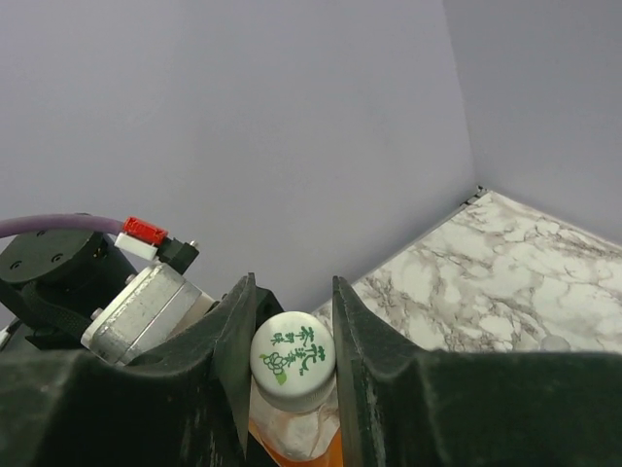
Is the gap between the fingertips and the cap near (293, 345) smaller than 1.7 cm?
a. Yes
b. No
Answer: b
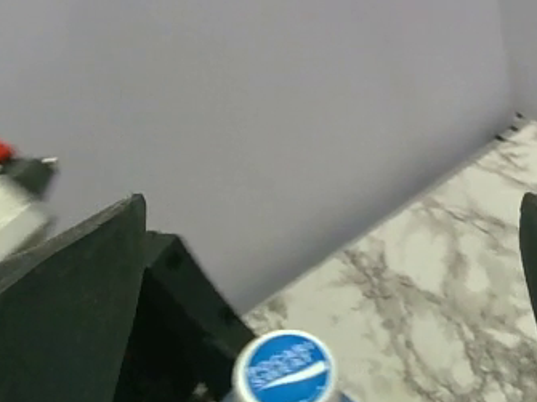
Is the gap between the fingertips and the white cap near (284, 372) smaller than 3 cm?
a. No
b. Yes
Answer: a
